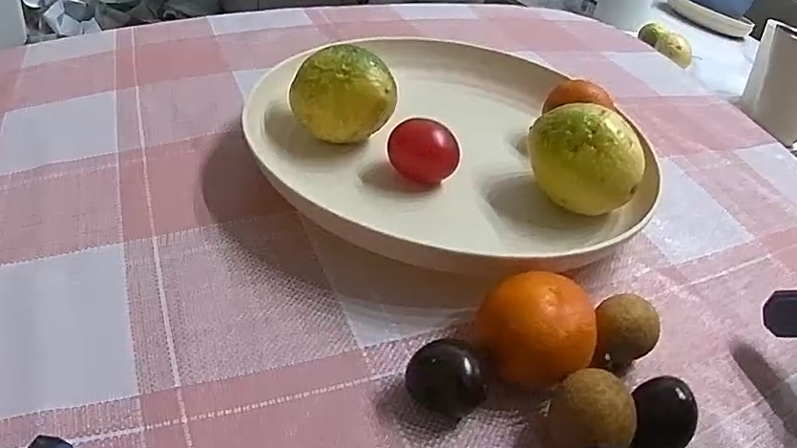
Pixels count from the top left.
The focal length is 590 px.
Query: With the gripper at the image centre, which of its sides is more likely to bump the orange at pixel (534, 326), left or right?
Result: right
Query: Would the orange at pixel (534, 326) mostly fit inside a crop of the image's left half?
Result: no
